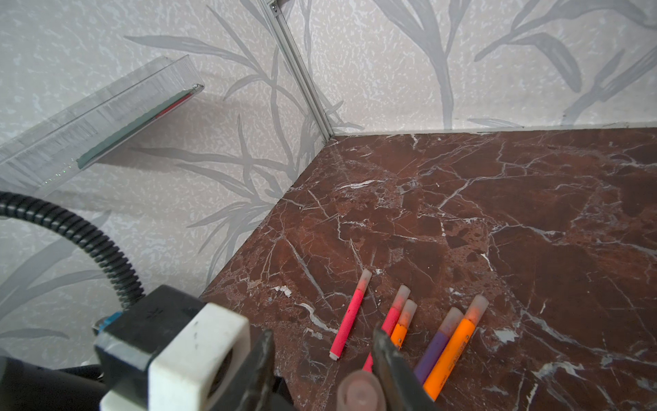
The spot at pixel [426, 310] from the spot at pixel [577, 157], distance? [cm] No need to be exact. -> 34 cm
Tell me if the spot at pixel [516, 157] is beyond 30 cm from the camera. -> yep
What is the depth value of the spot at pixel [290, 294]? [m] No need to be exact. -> 0.44 m
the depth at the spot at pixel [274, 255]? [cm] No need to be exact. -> 53 cm
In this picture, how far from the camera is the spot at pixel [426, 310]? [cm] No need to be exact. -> 32 cm
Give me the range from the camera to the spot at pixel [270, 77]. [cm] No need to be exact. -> 66 cm
